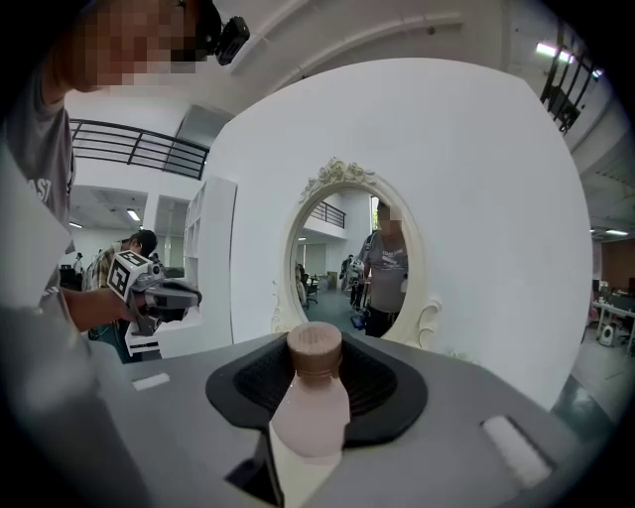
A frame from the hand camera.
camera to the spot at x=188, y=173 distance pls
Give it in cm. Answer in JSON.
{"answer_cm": 232.1}
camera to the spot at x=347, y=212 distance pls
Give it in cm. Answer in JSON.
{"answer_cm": 50.5}
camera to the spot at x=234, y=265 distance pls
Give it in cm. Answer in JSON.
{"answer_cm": 104.0}
